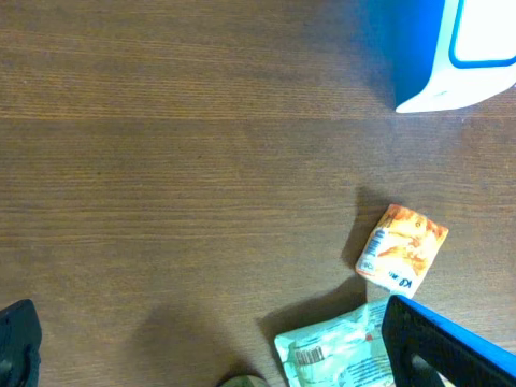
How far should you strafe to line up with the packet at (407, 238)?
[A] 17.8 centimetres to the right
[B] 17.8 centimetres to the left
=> [A] 17.8 centimetres to the right
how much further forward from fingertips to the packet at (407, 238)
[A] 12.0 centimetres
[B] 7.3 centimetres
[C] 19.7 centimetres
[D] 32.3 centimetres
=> [C] 19.7 centimetres
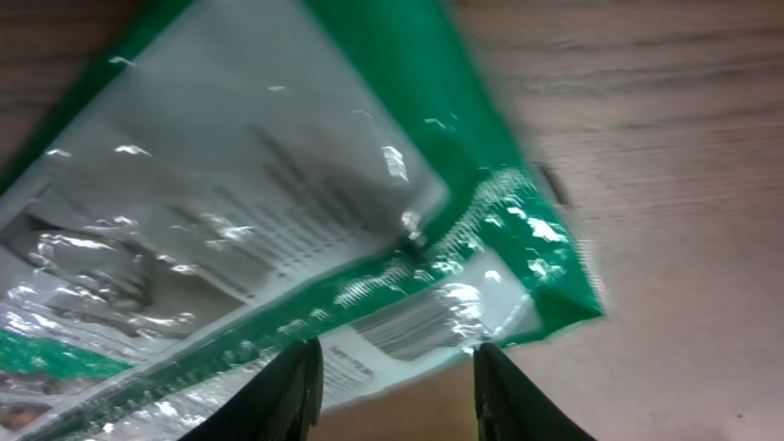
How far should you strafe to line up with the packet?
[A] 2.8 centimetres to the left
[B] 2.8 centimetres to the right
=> [A] 2.8 centimetres to the left
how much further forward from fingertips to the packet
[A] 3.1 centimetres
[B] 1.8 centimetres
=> [B] 1.8 centimetres
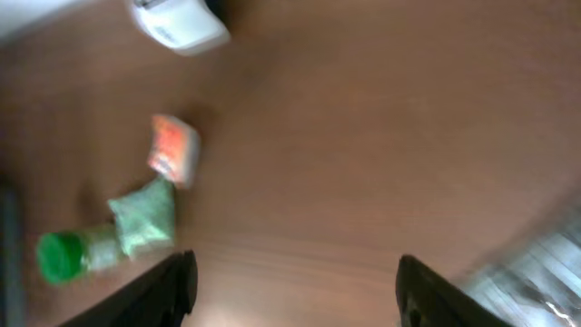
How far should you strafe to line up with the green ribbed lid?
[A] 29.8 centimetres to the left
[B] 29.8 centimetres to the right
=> [A] 29.8 centimetres to the left
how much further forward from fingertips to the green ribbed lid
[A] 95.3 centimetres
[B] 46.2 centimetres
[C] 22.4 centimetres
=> [C] 22.4 centimetres
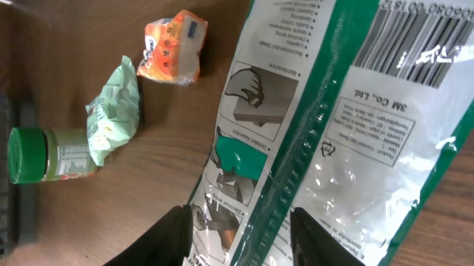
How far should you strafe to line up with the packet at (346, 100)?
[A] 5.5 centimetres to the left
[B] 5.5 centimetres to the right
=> [B] 5.5 centimetres to the right
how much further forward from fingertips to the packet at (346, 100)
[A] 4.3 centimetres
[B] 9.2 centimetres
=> [A] 4.3 centimetres
